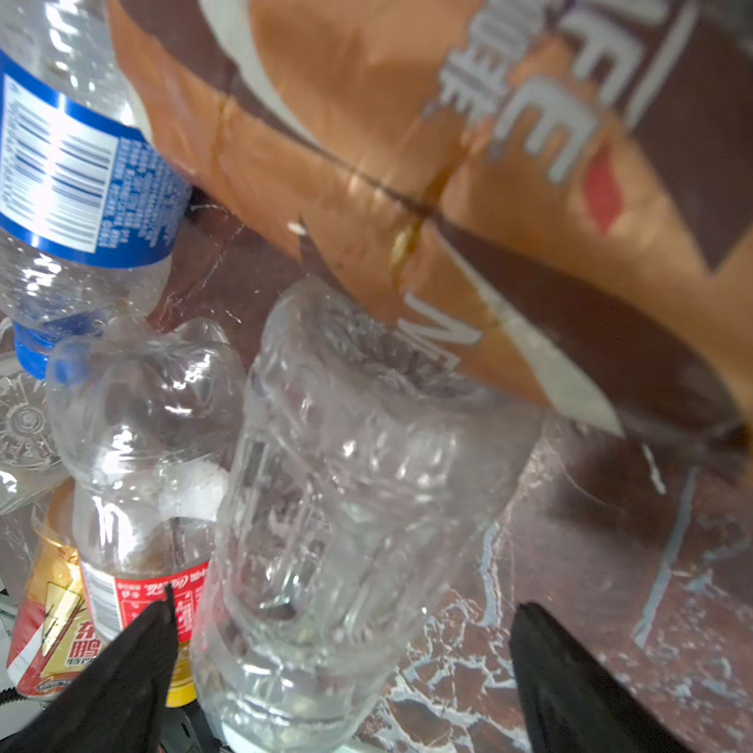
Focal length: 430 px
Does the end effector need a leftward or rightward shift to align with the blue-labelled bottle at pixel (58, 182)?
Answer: left
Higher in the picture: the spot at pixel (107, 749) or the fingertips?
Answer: the fingertips
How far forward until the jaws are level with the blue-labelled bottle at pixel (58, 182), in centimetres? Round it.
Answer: 5
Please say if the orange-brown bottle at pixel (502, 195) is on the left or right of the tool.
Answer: right
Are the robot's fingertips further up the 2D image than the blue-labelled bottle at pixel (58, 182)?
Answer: no
